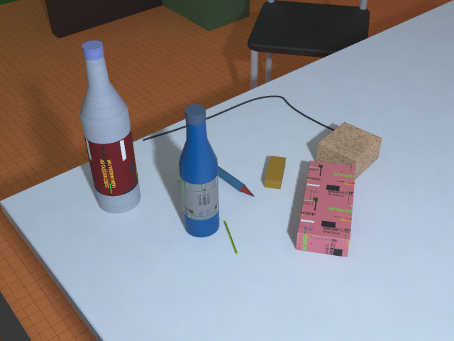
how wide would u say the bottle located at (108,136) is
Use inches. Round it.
3 in, roughly.
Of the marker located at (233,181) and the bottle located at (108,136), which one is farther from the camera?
The marker is deeper.
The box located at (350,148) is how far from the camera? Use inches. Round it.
Close to 42 in.
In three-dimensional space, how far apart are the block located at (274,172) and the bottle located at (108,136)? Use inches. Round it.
Around 13 in, point to point.
